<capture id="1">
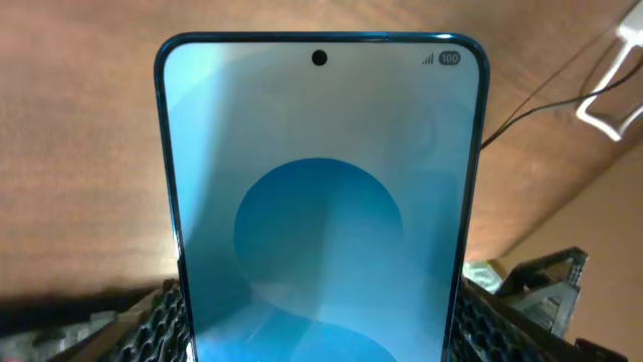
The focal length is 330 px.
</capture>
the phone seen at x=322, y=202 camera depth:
8.0cm.
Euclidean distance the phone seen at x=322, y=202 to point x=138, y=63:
17.5cm.
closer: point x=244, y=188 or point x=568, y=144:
Point x=244, y=188.
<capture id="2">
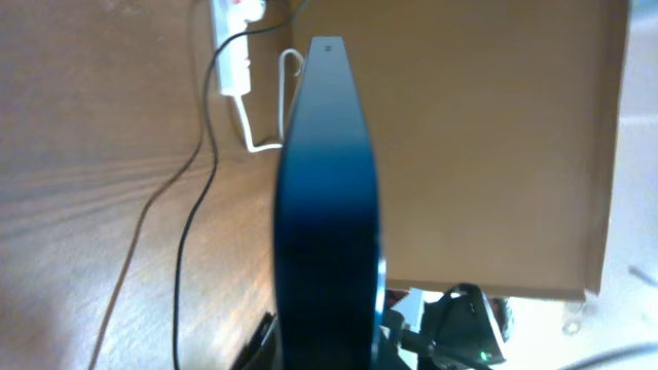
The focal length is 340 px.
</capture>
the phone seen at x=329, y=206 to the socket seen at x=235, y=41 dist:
49.0cm.
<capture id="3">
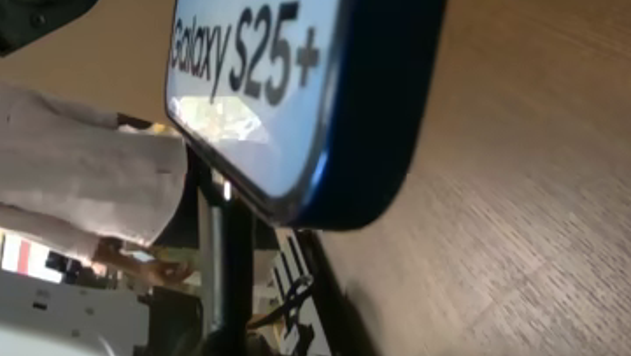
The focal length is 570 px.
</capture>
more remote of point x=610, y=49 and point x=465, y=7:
Point x=465, y=7.
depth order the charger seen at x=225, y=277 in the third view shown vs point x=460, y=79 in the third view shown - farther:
Point x=460, y=79 in the third view shown.
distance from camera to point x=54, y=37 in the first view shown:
17.0cm.
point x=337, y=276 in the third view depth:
50.5cm.
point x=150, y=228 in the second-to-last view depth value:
32.9cm.
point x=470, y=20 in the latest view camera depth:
40.8cm.
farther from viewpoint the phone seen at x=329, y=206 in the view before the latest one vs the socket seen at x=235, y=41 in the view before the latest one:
The socket.
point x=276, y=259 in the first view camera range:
8.5cm.
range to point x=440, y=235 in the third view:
38.4cm.
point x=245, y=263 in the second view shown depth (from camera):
56.5cm.
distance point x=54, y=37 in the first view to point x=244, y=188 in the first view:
17.0cm.
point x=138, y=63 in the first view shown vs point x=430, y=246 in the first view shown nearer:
Point x=430, y=246 in the first view shown.
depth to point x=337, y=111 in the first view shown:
7.4cm.
